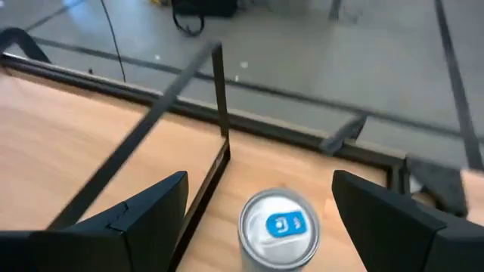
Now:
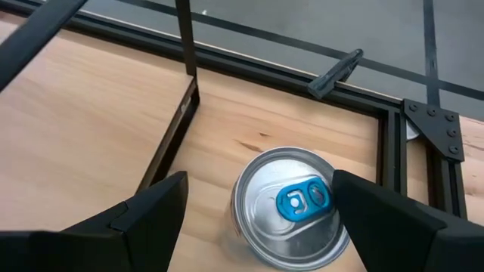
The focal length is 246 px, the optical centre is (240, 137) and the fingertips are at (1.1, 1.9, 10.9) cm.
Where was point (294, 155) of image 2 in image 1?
[286, 194]
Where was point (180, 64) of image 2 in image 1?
[215, 127]
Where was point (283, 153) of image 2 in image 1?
[278, 192]
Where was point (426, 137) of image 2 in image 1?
[429, 189]
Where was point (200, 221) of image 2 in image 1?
[226, 256]
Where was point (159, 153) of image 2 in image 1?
[198, 198]
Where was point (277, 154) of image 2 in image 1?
[273, 192]
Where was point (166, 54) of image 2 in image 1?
[205, 119]
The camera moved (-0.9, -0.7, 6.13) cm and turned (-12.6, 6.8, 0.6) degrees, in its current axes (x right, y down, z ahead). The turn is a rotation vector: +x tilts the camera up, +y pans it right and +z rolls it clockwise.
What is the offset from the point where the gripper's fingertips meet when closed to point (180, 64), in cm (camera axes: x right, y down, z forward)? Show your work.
Same point in image 1: (215, 127)
Lens distortion: small
Corrected for the turn = (215, 127) rotated by (12.6, -6.8, -0.6) degrees = (183, 71)
Parallax in y = 71 − 64 = 7 px, too small to triangulate
Depth by eye ≈ 29.5 cm
Right of the camera = (x − centre x) × depth ÷ focal length = (180 − 240) × 29.5 ÷ 246 = -7.2 cm
Down from the camera = (y − centre y) × depth ÷ focal length = (64 − 137) × 29.5 ÷ 246 = -8.8 cm
Offset = (right, down, depth) − fingertips = (-7.2, -8.8, 29.5) − (1.1, 1.9, 10.9) = (-8.3, -10.7, 18.6) cm
Between the fingers? no
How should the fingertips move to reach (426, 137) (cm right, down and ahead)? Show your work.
Same point in image 1: (429, 189)
Lens distortion: small
Corrected for the turn = (429, 189) rotated by (12.6, -6.8, -0.6) degrees = (383, 131)
Parallax in x = 383 − 426 = -43 px
Pixels from centre = 383 − 240 = 143 px
Depth = (focal length × move right − pixels from centre × move ahead) ÷ parallax = (246 × (-0.9) − 143 × 6.13) ÷ (-43) = (-221.4 − 876.59) ÷ (-43) = -1097.99 ÷ (-43) = 25.5 cm
Right of the camera ≈ 19.6 cm
Down from the camera ≈ 0.0 cm
Offset = (right, down, depth) − fingertips = (19.6, 0.0, 25.5) − (1.1, 1.9, 10.9) = (18.5, -1.9, 14.6) cm
Between the fingers? no
